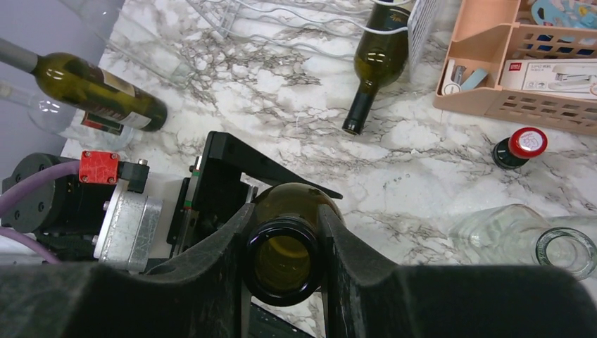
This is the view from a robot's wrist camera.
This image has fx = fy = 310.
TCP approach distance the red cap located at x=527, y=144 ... 6.3 inches.
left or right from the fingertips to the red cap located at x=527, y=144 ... Right.
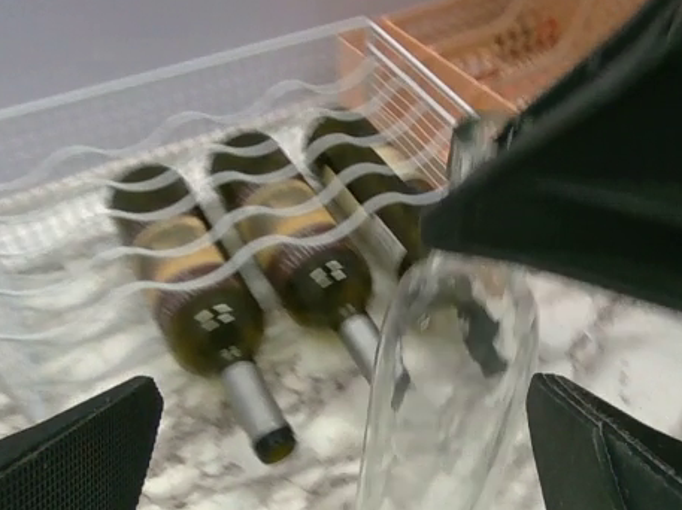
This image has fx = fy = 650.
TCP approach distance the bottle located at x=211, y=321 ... 8.0 inches.
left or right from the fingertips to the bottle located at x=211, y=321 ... Left.
